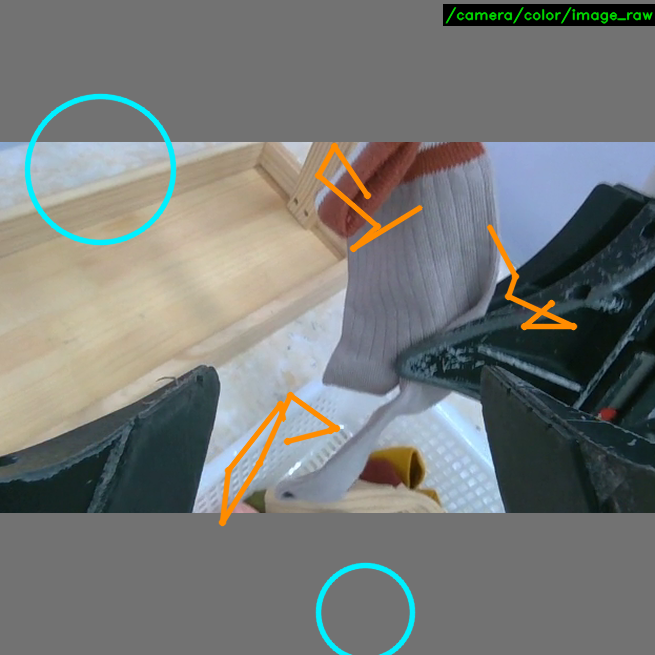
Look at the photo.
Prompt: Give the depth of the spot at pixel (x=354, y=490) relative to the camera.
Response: It's about 0.387 metres away.

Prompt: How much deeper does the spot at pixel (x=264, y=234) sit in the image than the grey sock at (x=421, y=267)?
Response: About 0.411 metres further away.

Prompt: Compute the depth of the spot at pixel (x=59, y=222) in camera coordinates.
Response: About 0.487 metres from the camera.

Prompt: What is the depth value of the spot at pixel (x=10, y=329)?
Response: That's 0.440 metres.

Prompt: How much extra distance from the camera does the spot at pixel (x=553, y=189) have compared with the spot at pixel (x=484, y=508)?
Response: 0.262 metres, approximately.

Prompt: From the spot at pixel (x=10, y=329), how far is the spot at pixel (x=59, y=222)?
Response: Best guess: 0.124 metres.

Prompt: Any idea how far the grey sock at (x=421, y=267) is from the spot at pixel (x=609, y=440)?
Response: approx 0.108 metres

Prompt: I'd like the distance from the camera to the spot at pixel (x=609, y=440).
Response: Roughly 0.084 metres.

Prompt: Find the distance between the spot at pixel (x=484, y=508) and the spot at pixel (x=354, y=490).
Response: Somewhere around 0.140 metres.

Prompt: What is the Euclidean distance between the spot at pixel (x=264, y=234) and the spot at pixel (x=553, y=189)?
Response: roughly 0.460 metres

